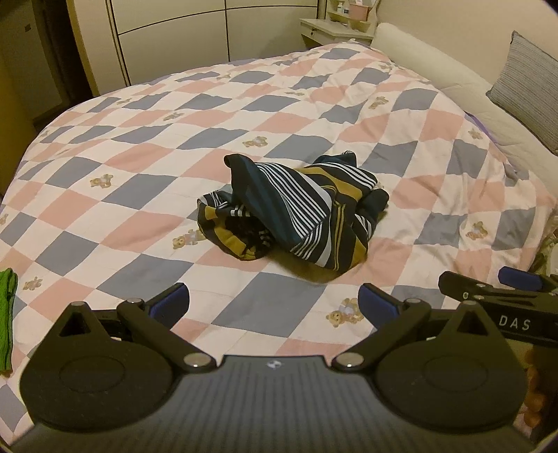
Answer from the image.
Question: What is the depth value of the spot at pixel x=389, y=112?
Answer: Roughly 74.2cm.

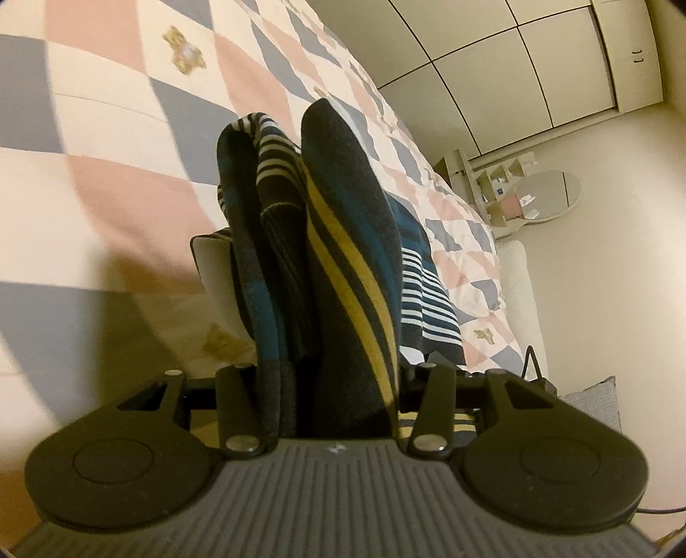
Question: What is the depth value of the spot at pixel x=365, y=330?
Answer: Roughly 8.6cm.

